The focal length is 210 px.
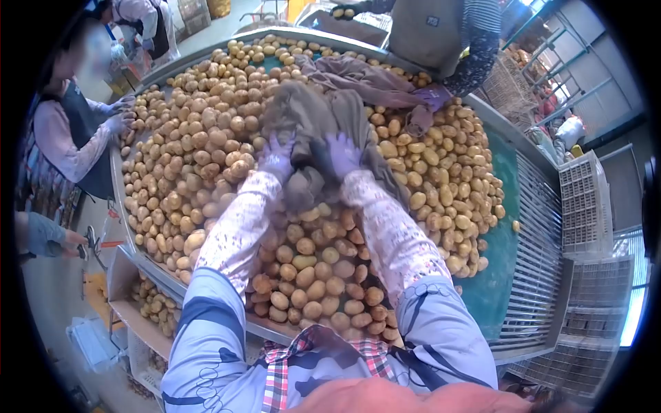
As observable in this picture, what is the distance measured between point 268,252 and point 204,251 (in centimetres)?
21.8

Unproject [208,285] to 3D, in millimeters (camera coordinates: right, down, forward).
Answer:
(-159, 92, 213)

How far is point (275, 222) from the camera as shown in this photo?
1.637 feet

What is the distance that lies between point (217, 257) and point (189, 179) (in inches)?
13.29

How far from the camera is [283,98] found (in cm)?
49.5

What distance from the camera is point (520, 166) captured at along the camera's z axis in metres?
0.683

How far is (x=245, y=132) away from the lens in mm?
531

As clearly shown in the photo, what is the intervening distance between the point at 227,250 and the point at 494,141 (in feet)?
3.186

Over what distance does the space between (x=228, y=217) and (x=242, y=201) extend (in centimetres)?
4.2

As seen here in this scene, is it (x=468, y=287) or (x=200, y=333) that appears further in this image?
(x=468, y=287)

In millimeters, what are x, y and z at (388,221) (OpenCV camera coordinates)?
(86, 19, 351)

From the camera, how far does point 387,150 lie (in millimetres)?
560

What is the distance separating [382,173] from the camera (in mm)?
543

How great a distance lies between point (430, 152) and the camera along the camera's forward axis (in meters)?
0.546

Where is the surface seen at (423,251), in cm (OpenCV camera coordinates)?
(12.9, 6.1, 29.2)

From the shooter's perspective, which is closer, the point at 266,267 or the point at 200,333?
the point at 200,333

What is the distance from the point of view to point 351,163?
0.457 m

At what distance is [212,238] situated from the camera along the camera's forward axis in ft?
0.884

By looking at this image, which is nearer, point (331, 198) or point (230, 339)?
point (230, 339)

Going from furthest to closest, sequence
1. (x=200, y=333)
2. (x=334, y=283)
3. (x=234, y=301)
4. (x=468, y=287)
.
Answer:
(x=468, y=287)
(x=334, y=283)
(x=234, y=301)
(x=200, y=333)

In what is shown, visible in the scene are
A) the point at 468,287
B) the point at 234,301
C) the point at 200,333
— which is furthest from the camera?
the point at 468,287

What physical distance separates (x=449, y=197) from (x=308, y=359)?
50.7 cm

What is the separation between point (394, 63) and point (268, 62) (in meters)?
0.490
